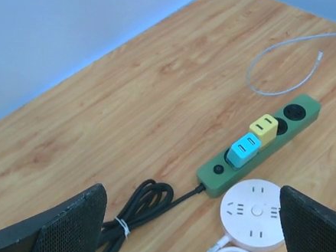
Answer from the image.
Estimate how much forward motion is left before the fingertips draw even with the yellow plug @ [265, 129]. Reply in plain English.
The remaining forward travel before the fingers are even with the yellow plug @ [265, 129] is 8.8 inches.
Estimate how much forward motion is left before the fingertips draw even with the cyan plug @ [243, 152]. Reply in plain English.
The remaining forward travel before the fingers are even with the cyan plug @ [243, 152] is 7.3 inches.
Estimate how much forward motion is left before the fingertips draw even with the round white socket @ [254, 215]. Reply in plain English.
The remaining forward travel before the fingers are even with the round white socket @ [254, 215] is 4.7 inches.
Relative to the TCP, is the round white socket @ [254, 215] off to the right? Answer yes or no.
yes
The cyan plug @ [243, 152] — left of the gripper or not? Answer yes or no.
no
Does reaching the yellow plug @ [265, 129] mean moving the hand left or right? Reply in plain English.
The lateral correction needed for the yellow plug @ [265, 129] is to the right.
